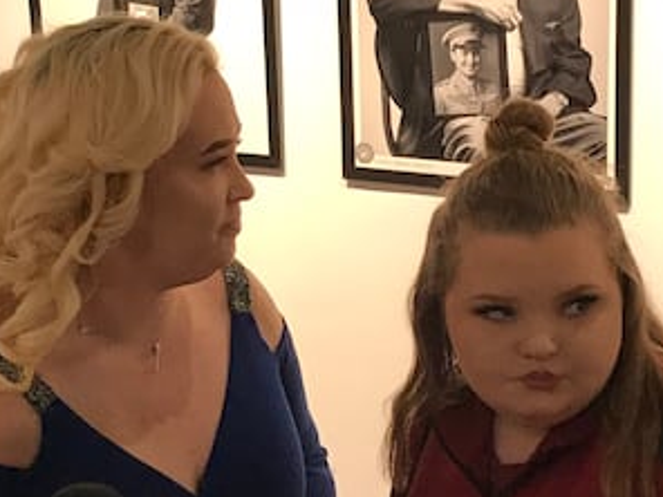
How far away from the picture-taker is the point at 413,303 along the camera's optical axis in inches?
60.3

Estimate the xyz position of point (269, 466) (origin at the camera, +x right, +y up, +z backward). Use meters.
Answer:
(-0.07, -0.24, -1.59)

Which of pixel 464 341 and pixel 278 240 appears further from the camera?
pixel 278 240

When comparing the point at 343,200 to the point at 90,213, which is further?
the point at 343,200

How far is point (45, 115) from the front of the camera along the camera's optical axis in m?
1.51

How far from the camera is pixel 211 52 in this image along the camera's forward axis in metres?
1.56

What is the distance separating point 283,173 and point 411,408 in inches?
86.5

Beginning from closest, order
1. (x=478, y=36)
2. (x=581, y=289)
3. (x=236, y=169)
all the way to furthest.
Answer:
(x=581, y=289)
(x=236, y=169)
(x=478, y=36)

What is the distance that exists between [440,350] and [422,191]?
1.95 m

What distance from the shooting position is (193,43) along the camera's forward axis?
5.09ft

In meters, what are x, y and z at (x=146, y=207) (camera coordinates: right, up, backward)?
(-0.19, 0.04, -1.51)

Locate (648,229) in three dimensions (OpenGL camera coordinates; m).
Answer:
(0.69, 0.04, -3.17)

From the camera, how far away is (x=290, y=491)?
1607 mm

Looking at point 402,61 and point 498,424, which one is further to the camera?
point 402,61

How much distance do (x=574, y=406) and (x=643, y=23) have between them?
1.89m

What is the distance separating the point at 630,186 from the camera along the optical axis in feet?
10.4

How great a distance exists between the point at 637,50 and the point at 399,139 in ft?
2.03

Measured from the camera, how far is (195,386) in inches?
62.6

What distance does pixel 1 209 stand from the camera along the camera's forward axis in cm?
155

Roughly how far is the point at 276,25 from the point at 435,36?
462 millimetres

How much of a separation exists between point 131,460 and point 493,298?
42 cm

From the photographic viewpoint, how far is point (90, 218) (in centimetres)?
148

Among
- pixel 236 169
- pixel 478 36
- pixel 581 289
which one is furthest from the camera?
pixel 478 36
